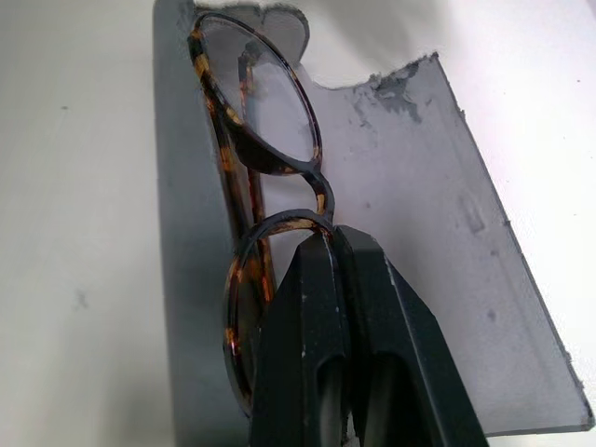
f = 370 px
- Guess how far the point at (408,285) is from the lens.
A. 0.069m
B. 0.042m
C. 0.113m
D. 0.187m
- A.
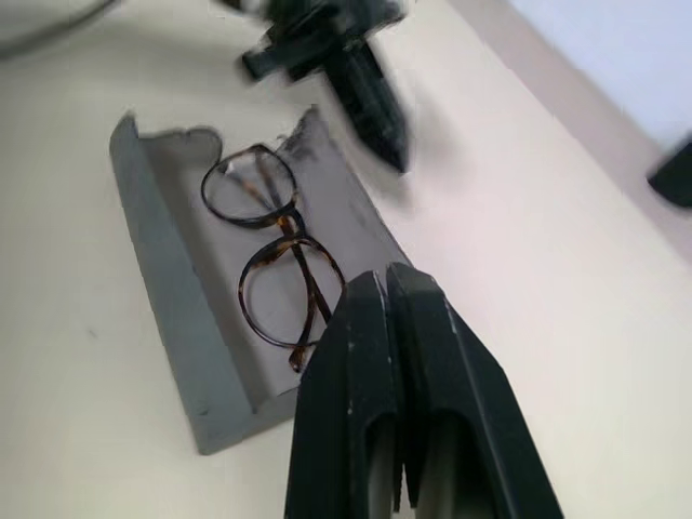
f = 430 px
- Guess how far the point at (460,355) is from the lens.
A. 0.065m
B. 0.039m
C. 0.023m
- A.
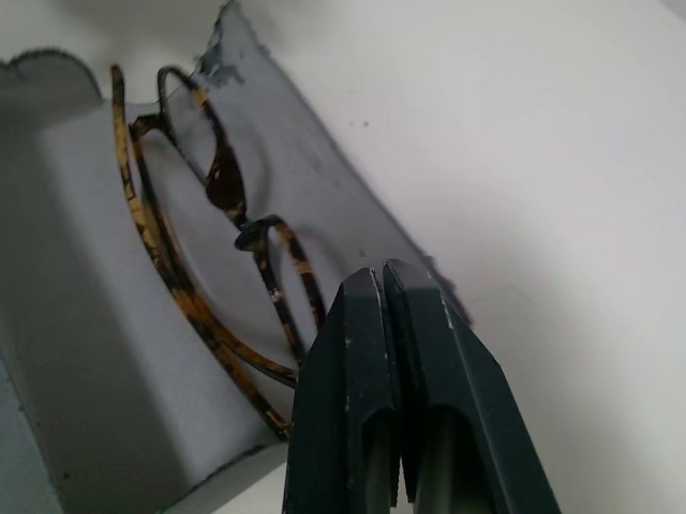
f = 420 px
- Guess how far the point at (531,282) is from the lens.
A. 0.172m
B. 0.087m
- A.
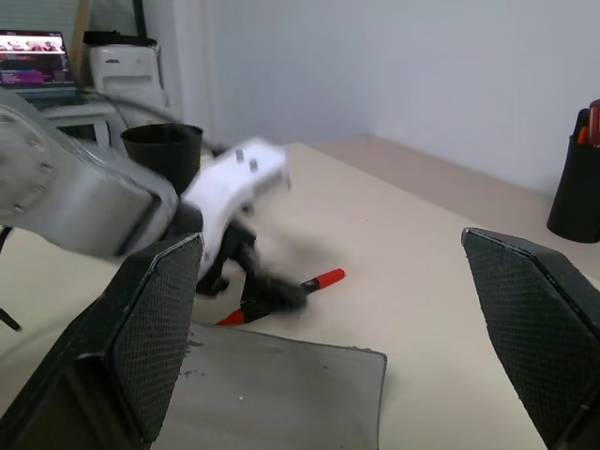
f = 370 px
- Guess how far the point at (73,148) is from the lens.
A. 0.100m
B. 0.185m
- B.
